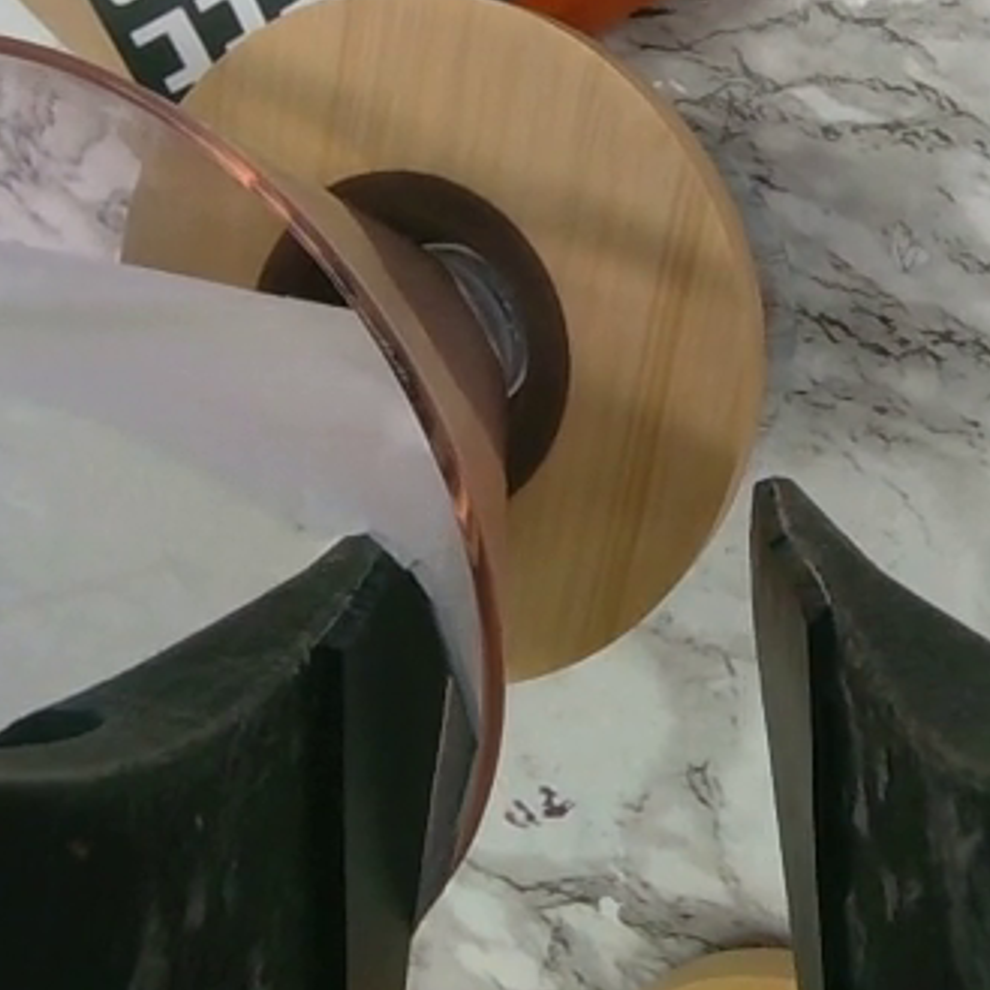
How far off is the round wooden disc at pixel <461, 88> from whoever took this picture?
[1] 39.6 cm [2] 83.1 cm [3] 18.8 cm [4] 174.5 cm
3
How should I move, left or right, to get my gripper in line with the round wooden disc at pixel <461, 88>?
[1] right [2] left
2
